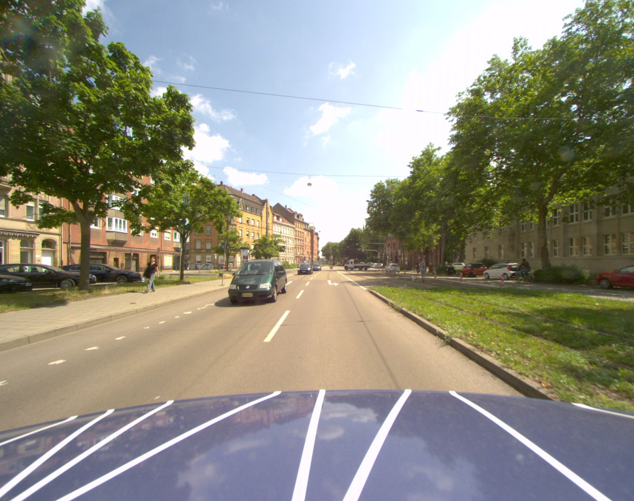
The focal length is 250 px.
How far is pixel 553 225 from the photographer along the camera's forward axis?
28645 millimetres

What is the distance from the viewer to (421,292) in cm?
1219

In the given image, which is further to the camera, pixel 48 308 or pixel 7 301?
pixel 7 301

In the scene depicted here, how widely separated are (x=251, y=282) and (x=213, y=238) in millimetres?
56904

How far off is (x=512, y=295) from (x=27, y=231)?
36.3 metres

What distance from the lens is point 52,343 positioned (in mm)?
5763

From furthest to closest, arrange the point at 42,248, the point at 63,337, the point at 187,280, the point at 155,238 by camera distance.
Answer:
the point at 155,238 → the point at 42,248 → the point at 187,280 → the point at 63,337

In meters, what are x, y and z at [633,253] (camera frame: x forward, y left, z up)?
(20.56, -26.57, -0.31)

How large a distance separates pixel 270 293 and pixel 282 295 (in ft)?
10.7

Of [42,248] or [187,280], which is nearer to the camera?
[187,280]

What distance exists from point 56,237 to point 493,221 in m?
46.2

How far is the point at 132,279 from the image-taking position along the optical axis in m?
17.1

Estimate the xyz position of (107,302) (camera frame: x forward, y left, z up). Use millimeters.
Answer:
(9974, 8142, -2052)

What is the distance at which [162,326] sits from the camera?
701cm

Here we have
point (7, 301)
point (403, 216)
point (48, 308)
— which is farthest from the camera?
point (403, 216)

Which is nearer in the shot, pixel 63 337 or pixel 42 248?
pixel 63 337

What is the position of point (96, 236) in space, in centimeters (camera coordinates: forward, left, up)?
(2934, 2485, 154)

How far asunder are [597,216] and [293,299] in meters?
30.9

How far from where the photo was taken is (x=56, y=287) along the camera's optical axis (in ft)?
43.5

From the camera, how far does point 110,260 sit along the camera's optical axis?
3124cm

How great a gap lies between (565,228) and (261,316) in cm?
3467

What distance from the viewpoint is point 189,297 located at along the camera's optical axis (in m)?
12.2

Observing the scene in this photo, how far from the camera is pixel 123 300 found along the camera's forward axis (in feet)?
34.9
